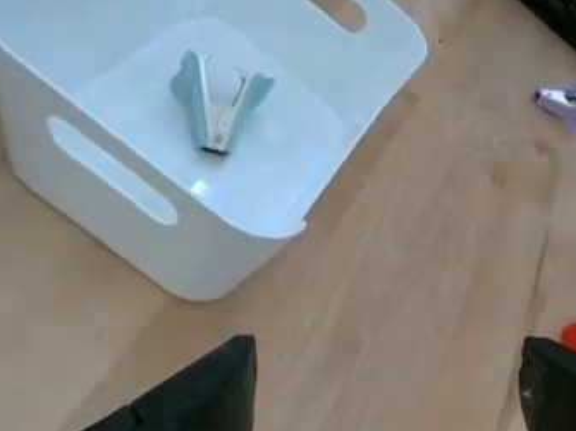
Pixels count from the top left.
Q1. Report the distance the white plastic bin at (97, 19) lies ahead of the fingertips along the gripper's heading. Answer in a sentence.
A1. Along the gripper's pointing direction, the white plastic bin at (97, 19) lies ahead of the fingertips by 18.3 cm.

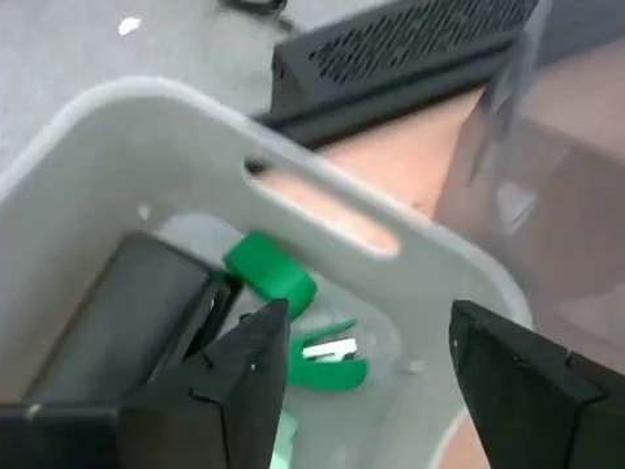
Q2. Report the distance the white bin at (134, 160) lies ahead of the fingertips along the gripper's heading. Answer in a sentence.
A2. Along the gripper's pointing direction, the white bin at (134, 160) lies ahead of the fingertips by 4.3 cm.

